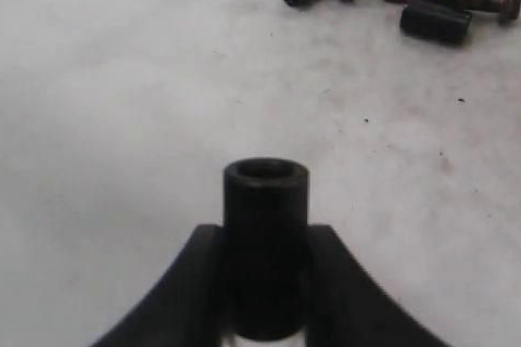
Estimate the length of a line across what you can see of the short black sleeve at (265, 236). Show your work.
Real size ≈ 3.7 cm
Opposite edges: (265, 157), (265, 341)
Apparent size = 341 - 157 = 184 px
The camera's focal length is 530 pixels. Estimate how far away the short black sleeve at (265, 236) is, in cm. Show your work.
Depth = focal length × real size / apparent size = 530 × 3.7 / 184 = 10.7 cm
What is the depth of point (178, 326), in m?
0.08
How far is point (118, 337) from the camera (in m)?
0.07
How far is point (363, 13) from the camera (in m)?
0.29
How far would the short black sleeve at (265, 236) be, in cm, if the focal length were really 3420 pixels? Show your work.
Depth = focal length × real size / apparent size = 3420 × 3.7 / 184 = 68.8 cm
